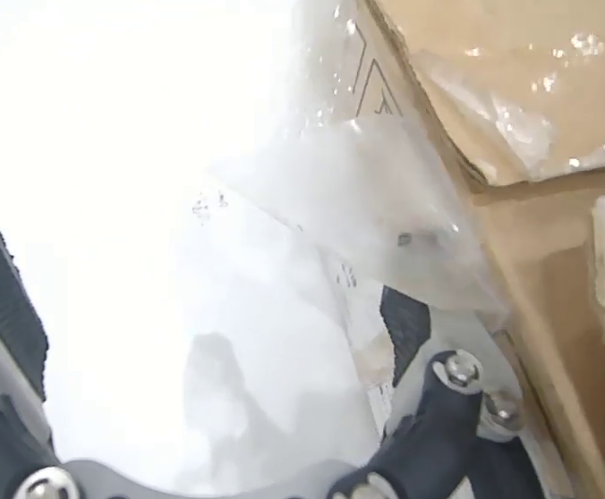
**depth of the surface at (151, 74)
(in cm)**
~30.4 cm

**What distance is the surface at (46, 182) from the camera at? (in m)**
~0.271 m

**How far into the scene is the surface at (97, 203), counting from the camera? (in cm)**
~26.8 cm

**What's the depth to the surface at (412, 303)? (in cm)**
~11.5 cm

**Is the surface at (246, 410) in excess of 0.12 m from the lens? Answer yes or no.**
Yes

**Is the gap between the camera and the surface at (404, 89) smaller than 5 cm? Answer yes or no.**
No

